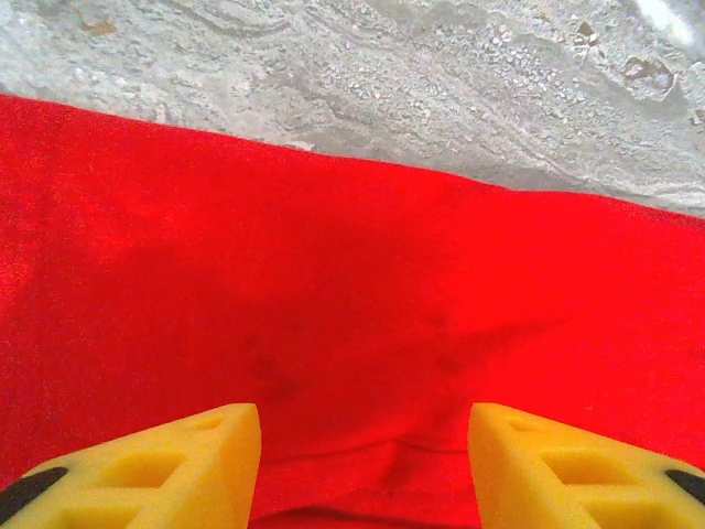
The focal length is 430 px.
Q1. What is the depth value of the red t-shirt located at x=353, y=276? A rough figure will do.
A1. approx. 5 inches

Q2. depth of pixel x=518, y=460
A rough figure will do.
A2. approx. 3 inches

Q3. Can you tell me whether pixel x=183, y=283 or pixel x=635, y=314 is closer to the camera?
A3. pixel x=183, y=283

Q4. Estimate, in the real 3D scene, the distance from pixel x=518, y=460 to the red t-shirt located at x=353, y=276. A rough figure will do.
A4. approx. 3 inches

Q5. Guess how far pixel x=384, y=352 is from the lens. A rough figure will do.
A5. approx. 5 inches

Q6. So how far away from us is pixel x=219, y=119 in this picture? A rough figure will do.
A6. approx. 5 inches

Q7. How far back from the lens is pixel x=21, y=283? A rough figure will do.
A7. approx. 5 inches

